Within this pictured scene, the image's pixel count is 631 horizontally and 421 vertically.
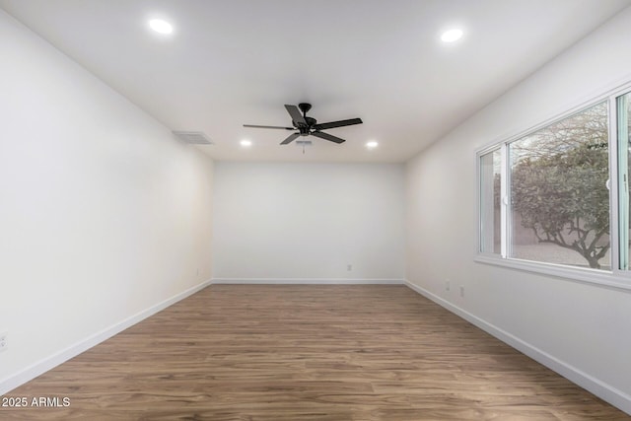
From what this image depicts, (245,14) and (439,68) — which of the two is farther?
(439,68)

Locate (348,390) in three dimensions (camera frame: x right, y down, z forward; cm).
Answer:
(23, 125, 206)

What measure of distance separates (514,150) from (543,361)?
201cm

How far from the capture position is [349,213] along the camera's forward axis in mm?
6391

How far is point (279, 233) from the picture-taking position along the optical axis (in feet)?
20.8

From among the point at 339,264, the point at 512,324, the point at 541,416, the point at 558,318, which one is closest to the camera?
the point at 541,416

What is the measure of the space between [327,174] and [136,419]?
17.3 ft

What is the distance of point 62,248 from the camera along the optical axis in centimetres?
245

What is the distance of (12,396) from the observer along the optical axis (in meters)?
1.95

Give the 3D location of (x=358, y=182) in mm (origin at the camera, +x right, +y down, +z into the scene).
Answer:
(927, -597, 6418)

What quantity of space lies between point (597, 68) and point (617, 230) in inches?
45.2

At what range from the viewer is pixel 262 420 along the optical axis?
174 centimetres

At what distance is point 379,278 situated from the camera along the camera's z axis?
20.7ft

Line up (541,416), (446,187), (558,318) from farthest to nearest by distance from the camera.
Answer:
(446,187)
(558,318)
(541,416)

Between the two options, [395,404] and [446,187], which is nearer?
[395,404]

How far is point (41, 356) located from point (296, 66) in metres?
3.06

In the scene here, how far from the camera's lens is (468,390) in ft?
6.84

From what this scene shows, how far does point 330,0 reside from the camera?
185cm

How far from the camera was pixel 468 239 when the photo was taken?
3.78m

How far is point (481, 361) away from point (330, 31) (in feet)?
9.63

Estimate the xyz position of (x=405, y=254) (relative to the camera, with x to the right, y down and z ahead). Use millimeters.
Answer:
(1906, 938, 6273)

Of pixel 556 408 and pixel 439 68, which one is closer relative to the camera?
pixel 556 408

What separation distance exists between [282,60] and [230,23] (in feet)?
1.81
